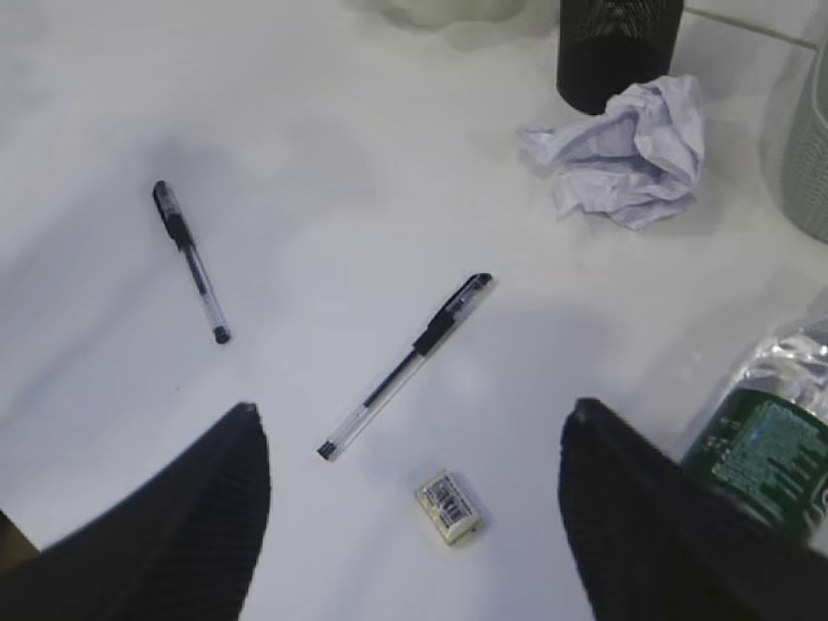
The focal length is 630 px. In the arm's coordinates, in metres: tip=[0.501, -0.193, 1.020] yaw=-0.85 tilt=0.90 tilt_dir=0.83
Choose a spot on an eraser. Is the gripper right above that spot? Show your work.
Eraser: at (446, 506)
Spot straight below the gripper: (467, 535)
Error right in the image: about -0.010 m
Error up in the image: about 0.014 m
Image right, in the arm's axes = (cos(yaw), sin(yaw)) = (cos(-0.85), sin(-0.85)) = (0.660, -0.751)
Image up, in the arm's axes = (-sin(yaw), cos(yaw)) = (0.751, 0.660)
Move = error right * image right + error up * image up = -0.010 * (0.660, -0.751) + 0.014 * (0.751, 0.660) = (0.004, 0.017) m
Goal = tip + move = (0.501, -0.193) + (0.004, 0.017) = (0.505, -0.176) m
Distance to move = sqrt(0.004^2 + 0.017^2) = 0.017 m
Lined up (within 0.02 m)? 0.017 < 0.02, so yes
